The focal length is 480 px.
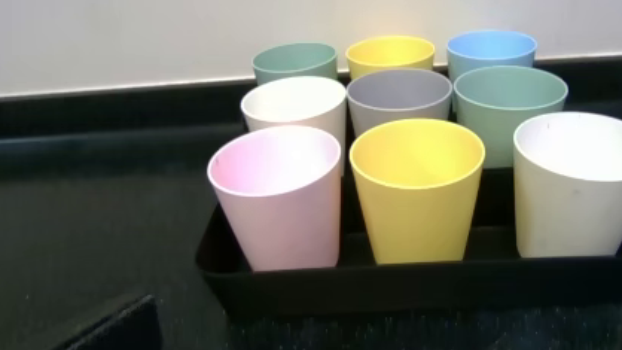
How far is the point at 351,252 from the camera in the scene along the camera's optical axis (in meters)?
0.33

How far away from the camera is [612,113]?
1.447 ft

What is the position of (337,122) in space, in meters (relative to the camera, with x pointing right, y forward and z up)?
(0.019, 0.342, 0.037)

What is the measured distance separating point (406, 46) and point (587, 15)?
0.592 feet

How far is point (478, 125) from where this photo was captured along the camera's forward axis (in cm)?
31.1

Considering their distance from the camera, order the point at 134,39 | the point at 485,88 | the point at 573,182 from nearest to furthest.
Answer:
the point at 573,182
the point at 485,88
the point at 134,39

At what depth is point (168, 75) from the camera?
1.683ft

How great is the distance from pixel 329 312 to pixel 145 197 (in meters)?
0.22

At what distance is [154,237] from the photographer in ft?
1.26

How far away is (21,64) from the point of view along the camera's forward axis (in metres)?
0.52

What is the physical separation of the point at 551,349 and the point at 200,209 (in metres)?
0.28

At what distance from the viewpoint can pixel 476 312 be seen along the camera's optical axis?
27.6 centimetres

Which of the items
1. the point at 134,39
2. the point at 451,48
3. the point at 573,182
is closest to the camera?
the point at 573,182

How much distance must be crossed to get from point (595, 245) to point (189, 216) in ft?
0.97

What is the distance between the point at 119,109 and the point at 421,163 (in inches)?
13.96

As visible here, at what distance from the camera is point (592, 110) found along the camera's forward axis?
448 millimetres

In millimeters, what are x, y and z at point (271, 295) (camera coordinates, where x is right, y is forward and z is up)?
(-22, 279, -69)

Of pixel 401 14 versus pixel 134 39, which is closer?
pixel 401 14

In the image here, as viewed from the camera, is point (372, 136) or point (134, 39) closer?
point (372, 136)

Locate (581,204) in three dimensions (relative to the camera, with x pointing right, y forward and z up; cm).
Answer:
(13.8, 23.2, -1.5)

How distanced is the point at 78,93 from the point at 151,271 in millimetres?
259

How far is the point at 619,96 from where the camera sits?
45.3cm
